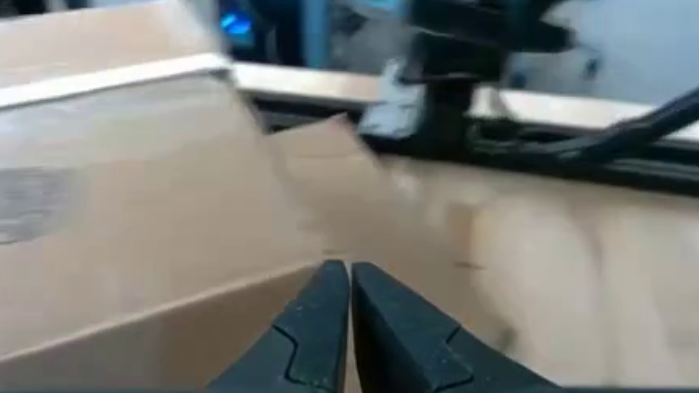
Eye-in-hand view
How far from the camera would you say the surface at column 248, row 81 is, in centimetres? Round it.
Relative to the camera, the surface at column 248, row 81 sits at a depth of 67 cm.

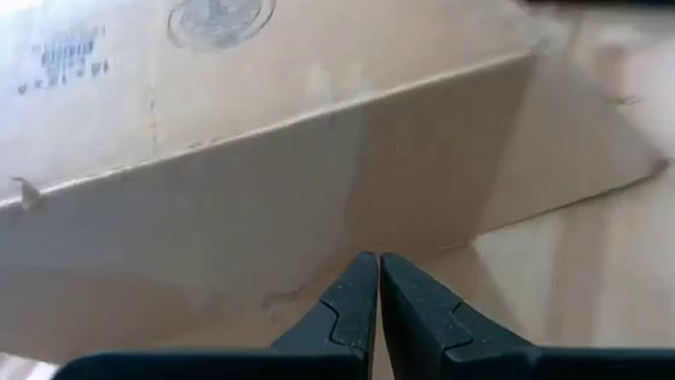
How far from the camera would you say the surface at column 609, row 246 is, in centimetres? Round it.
Relative to the camera, the surface at column 609, row 246 sits at a depth of 26 cm.

